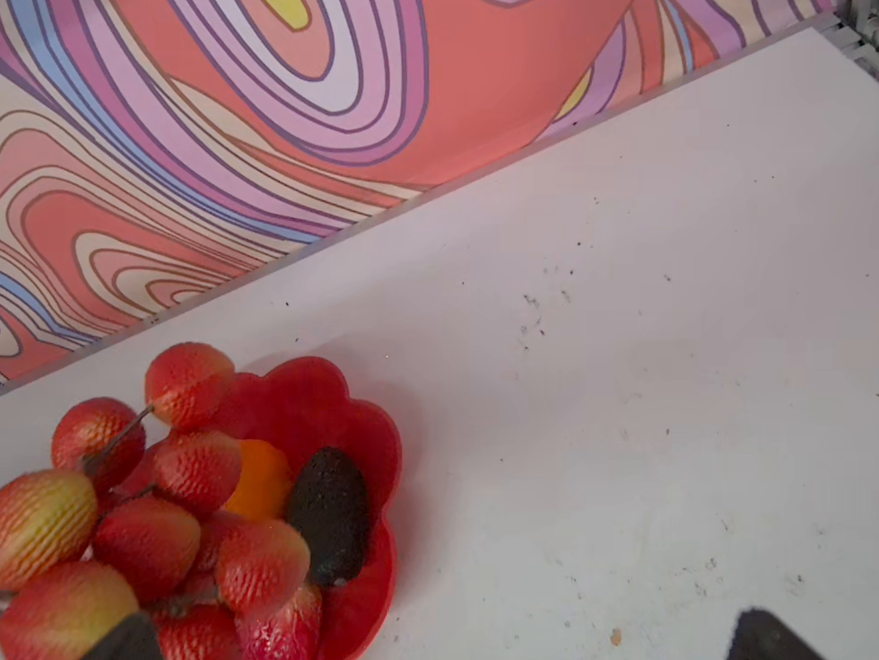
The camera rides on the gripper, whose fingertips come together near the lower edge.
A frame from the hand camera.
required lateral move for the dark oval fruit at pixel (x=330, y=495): Left
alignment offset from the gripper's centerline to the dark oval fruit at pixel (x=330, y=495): Left 6.8 cm and down 19.5 cm
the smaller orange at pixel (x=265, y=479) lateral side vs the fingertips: Left
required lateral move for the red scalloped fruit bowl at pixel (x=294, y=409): Left
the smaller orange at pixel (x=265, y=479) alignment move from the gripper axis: Left 11.7 cm and down 20.3 cm
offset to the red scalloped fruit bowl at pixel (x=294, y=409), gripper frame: Left 10.9 cm, down 19.5 cm and forward 32.4 cm
